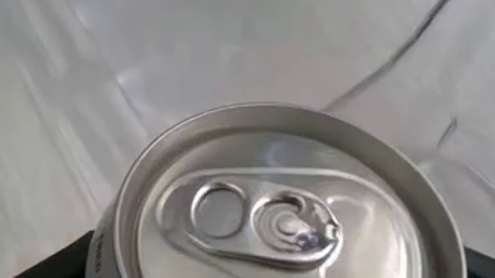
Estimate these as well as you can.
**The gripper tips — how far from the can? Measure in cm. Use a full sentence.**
From the fingertips, the distance to the can comes to 3.6 cm.

